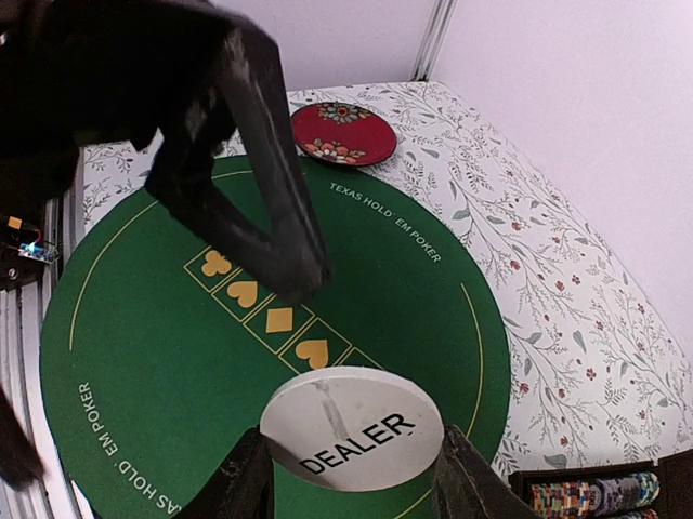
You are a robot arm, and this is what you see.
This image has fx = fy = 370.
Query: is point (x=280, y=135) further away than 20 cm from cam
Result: No.
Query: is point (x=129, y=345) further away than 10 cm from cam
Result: Yes.
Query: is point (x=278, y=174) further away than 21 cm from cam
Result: No.
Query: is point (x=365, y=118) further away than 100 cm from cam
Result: No.
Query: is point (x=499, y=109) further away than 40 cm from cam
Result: Yes.
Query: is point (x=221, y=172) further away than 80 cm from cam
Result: No.
